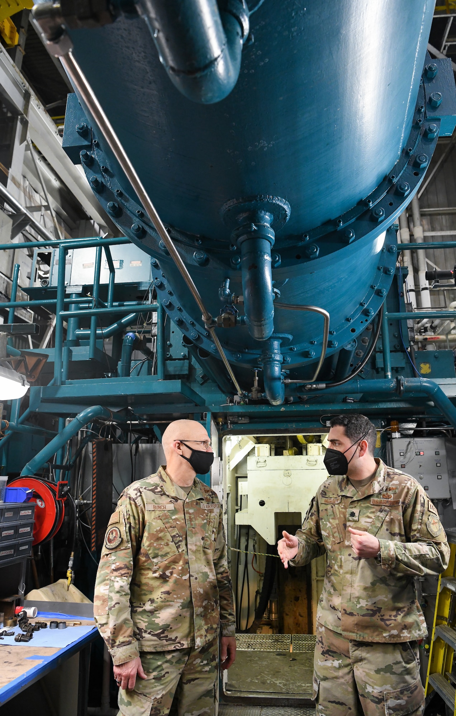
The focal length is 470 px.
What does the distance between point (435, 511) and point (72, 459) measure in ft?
12.7

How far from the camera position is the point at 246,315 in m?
1.71

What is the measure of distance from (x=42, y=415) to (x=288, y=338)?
439 centimetres

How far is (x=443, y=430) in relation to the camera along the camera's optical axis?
4676 mm

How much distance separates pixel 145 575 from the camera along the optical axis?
2363 mm

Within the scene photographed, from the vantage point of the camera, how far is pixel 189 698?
90.4 inches

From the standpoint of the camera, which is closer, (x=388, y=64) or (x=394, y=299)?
(x=388, y=64)

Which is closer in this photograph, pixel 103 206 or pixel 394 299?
pixel 103 206

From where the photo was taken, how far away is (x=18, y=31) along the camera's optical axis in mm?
8148

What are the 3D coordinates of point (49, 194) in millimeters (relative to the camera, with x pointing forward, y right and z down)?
(9016, -3428, -3152)

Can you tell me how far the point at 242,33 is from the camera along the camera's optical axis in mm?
724

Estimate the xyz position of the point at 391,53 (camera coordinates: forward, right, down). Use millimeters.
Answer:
(1167, 407, -759)

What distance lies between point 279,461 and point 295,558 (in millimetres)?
4341

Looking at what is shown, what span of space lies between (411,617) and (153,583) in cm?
130

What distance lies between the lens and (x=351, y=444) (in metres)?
2.59

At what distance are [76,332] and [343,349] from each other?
132 inches

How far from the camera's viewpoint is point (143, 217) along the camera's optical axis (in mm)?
1695

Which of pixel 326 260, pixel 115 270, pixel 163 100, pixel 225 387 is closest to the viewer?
pixel 163 100

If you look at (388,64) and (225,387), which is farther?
(225,387)

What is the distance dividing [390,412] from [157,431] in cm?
232

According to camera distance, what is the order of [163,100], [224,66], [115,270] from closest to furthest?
1. [224,66]
2. [163,100]
3. [115,270]

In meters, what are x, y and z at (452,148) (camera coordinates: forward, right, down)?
(10.33, 4.95, -4.61)

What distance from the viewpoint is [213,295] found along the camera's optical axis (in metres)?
2.05
